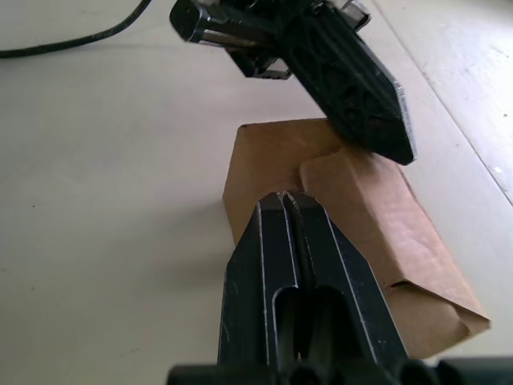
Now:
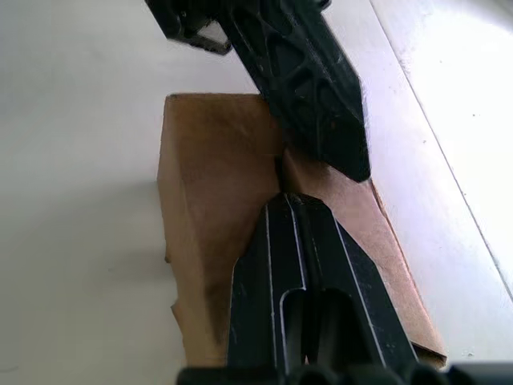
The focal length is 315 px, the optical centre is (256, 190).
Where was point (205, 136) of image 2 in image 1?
[267, 157]
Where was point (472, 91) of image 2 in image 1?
[501, 92]
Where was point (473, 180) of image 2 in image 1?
[511, 175]
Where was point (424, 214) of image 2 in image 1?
[464, 211]
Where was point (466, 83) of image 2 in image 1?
[494, 85]
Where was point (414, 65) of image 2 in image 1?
[438, 75]
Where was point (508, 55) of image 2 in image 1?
out of view
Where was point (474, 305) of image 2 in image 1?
out of view
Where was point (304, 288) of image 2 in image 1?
on the gripper
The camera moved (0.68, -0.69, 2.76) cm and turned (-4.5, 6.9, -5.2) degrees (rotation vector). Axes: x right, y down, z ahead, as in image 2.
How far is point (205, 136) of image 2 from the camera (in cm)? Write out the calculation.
Match in image 1: (267, 157)
Lens distortion: small
With the camera's turn undone = (267, 157) rotated by (4.5, -6.9, 5.2) degrees = (233, 131)
Disparity in x = 233 - 205 = 28 px
Pixels from centre = 233 - 256 = -23 px
Depth = (focal length * move right - pixels from centre * move ahead) / disparity = (315 * 0.68 - (-23) * 2.76) / 28 = (214.2 - (-63.48)) / 28 = 277.68 / 28 = 9.9 cm
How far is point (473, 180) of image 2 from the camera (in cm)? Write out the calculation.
Match in image 1: (511, 175)
Lens distortion: too large to triangulate
Depth ~ 21.8 cm
